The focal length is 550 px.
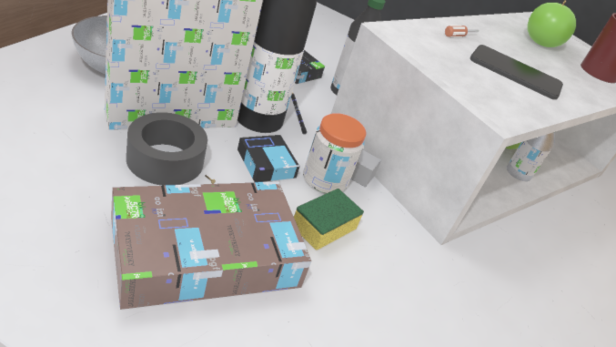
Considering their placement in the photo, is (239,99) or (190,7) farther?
(239,99)

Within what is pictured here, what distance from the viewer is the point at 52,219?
70.1cm

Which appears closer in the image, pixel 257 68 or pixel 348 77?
pixel 257 68

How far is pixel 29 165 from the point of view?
0.761 metres

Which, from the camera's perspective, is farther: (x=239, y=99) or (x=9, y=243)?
(x=239, y=99)

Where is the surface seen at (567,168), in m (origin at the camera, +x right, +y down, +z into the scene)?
(0.522, -0.009, 1.096)

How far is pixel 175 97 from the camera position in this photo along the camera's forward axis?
2.828ft

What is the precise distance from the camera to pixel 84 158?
79.7 centimetres

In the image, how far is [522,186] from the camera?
1006 millimetres

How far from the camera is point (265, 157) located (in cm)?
86.3

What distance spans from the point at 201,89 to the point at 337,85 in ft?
1.088

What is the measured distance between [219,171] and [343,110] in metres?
0.257

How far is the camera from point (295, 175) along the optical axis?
0.879 metres

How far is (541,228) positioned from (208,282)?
1.993 ft

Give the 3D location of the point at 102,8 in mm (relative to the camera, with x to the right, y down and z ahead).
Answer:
(-452, -362, 1214)

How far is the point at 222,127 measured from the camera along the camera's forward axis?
3.070ft

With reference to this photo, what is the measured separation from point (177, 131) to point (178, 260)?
276 millimetres
